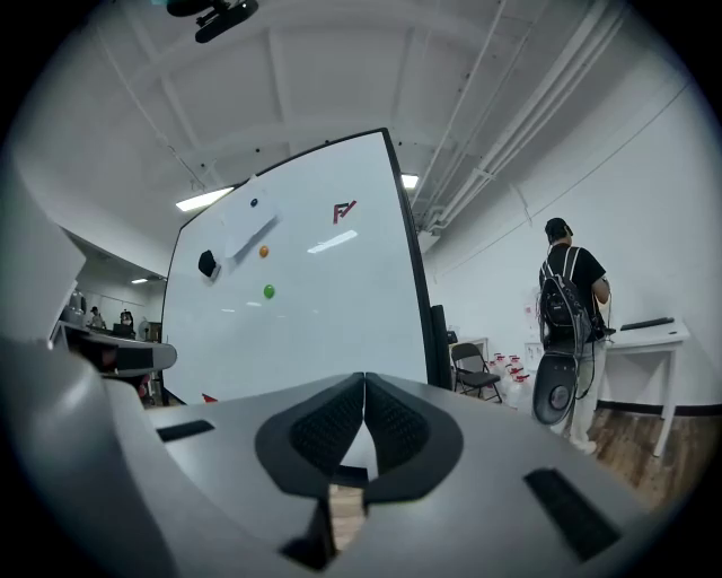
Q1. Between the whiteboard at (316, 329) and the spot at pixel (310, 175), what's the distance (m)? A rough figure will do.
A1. 0.45 metres

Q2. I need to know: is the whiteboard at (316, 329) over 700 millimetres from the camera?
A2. no

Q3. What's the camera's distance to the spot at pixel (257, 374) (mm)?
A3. 353 millimetres

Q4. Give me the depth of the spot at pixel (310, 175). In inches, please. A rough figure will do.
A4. 18 inches

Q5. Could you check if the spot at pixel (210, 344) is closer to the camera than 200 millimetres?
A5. no

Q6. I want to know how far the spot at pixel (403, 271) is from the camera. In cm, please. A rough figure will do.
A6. 32 centimetres

